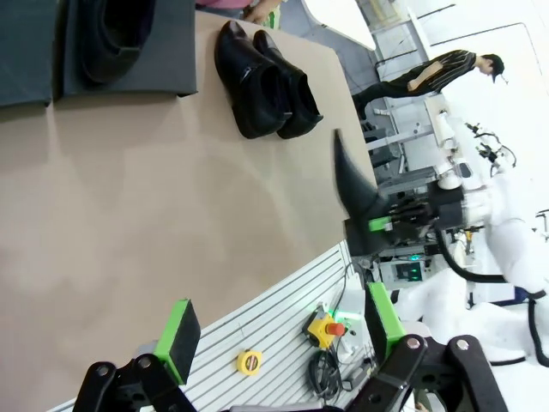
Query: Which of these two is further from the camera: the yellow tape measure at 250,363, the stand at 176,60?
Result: The yellow tape measure.
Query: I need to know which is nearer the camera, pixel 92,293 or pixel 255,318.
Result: Pixel 92,293.
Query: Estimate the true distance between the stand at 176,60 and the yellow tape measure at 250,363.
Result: Roughly 64.1 centimeters.
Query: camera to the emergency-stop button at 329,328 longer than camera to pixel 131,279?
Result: Yes.
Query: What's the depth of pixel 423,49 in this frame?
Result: Roughly 368.3 centimeters.
